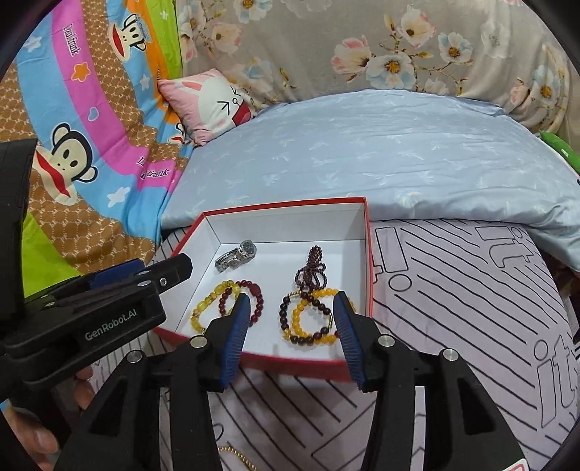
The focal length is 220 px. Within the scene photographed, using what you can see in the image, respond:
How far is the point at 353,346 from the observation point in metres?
0.081

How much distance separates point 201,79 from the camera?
68.6 centimetres

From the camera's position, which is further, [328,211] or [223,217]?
[223,217]

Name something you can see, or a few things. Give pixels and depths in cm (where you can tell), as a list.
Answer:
- small purple bead strand [312, 268]
- dark brown bead bracelet [301, 326]
- thin gold chain [240, 456]
- striped bedsheet [471, 308]: 17.1 cm

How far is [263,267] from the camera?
0.956 feet

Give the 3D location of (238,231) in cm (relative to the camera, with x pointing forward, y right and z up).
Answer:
(32.1, -7.6, 1.8)

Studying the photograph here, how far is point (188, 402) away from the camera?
0.048 meters

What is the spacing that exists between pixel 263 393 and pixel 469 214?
1.106ft

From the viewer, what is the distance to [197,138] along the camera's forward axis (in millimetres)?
739

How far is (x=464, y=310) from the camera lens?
0.569 ft

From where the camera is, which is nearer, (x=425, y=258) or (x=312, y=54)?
(x=425, y=258)

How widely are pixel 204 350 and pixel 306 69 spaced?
105.1 cm

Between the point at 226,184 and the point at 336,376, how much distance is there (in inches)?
15.03

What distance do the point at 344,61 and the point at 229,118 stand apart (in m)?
0.545

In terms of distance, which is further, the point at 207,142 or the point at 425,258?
the point at 207,142

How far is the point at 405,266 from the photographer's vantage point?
23.5cm

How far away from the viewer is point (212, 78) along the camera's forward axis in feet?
2.414

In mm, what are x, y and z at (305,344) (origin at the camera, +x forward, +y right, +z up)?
(201, 14, -96)
